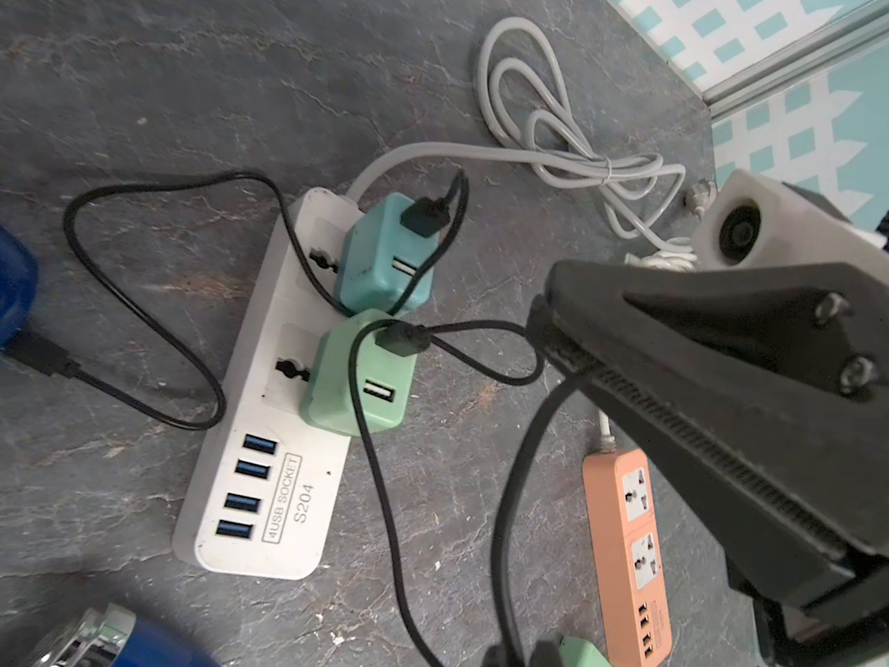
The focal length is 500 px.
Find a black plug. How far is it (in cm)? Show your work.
Position in the image: (404, 338)
Edge pixels: (377, 332), (430, 346)
Size in the image = √((430 − 377)² + (346 − 332)²) = 55 px
Actual size ≈ 2.1 cm
Distance from the camera = focal length × actual size / size in the image = 500 × 2.1 / 55 = 19.1 cm
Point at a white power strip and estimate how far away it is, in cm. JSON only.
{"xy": [255, 515], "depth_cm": 19.5}
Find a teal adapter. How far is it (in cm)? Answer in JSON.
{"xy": [385, 250], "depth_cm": 19.7}
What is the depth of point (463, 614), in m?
0.299
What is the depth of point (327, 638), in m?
0.240
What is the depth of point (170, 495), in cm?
20.1
